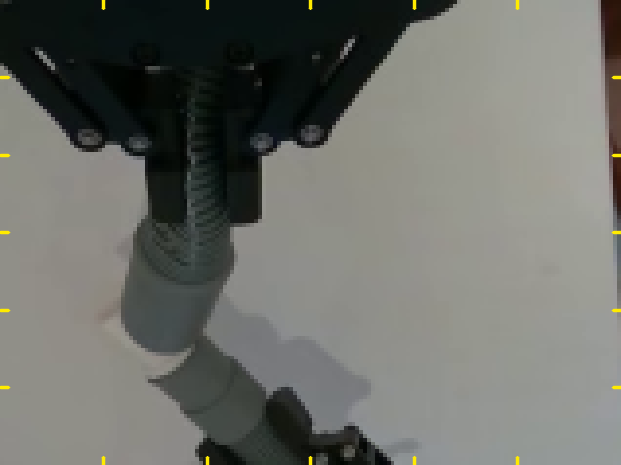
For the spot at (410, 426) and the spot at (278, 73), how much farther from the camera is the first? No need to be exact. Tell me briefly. Close to 262 millimeters.
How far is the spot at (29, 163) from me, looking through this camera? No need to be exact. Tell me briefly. It's roughly 289 millimeters from the lens.
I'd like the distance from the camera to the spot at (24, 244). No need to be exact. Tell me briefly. 318 millimeters, roughly.
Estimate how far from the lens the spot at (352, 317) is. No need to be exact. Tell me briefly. Its depth is about 339 millimeters.
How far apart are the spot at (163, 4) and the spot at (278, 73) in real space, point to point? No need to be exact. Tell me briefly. ~38 millimeters
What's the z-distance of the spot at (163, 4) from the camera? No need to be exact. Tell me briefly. Roughly 106 millimeters.
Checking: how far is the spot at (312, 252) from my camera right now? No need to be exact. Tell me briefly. 310 millimeters from the camera.
